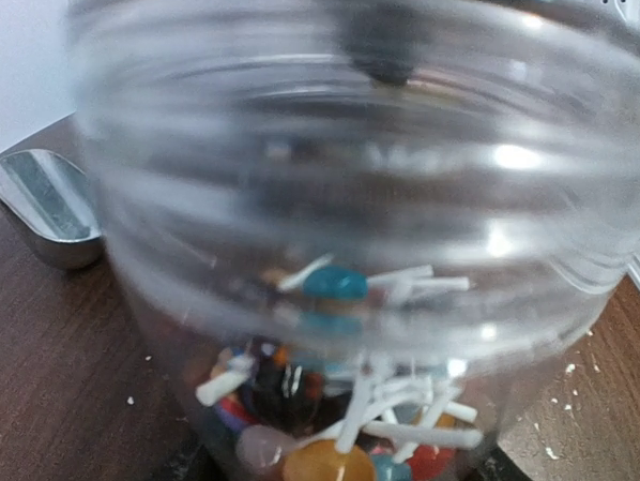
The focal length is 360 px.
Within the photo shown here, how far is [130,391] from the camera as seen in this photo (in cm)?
12.2

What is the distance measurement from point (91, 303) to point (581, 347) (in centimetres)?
24.8

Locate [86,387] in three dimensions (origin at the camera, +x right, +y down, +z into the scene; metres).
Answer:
(-0.098, 0.060, 0.120)

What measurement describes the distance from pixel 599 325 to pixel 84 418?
249mm

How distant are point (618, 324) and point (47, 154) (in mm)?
355

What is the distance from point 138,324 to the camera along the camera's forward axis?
0.492ft

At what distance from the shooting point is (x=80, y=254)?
161 mm

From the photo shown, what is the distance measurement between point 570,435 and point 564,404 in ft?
0.050

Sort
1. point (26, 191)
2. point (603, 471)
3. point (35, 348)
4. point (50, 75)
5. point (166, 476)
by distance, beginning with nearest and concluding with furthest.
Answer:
point (166, 476), point (603, 471), point (35, 348), point (26, 191), point (50, 75)

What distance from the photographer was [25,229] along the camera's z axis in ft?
0.479

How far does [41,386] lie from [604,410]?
0.803 feet

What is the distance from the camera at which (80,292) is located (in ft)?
0.540

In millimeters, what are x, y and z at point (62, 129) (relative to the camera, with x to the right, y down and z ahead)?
(-389, -168, 432)

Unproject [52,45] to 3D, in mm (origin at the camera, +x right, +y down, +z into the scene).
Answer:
(-459, -332, 439)

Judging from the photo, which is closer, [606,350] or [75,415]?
[75,415]

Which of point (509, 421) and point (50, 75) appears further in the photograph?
point (50, 75)

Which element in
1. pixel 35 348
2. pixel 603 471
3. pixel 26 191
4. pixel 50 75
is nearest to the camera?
pixel 603 471

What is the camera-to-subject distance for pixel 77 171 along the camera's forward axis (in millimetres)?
187

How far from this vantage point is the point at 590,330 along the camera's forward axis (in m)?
0.147

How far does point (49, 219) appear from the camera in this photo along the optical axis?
0.569ft

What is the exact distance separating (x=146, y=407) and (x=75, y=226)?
0.127 meters

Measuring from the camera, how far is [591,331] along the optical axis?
0.481 ft

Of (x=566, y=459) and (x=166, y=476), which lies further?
(x=566, y=459)
